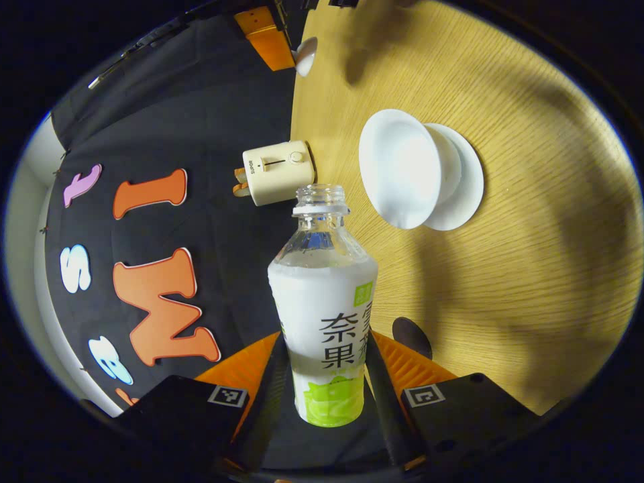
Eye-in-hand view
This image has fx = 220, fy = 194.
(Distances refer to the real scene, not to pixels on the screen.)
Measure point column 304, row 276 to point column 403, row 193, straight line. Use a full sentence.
Taking depth into account, point column 304, row 276 and point column 403, row 193 are 11.8cm apart.
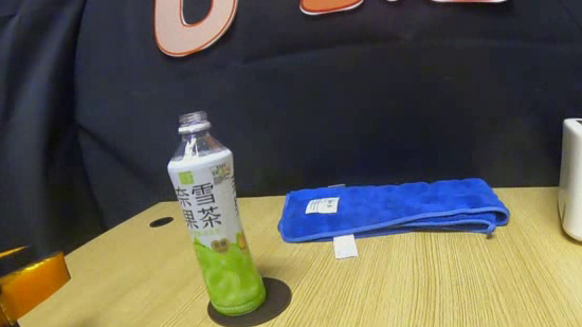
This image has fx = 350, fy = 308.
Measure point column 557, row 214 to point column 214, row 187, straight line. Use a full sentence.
Taking depth into account, point column 557, row 214 and point column 214, row 187 are 53.5cm apart.
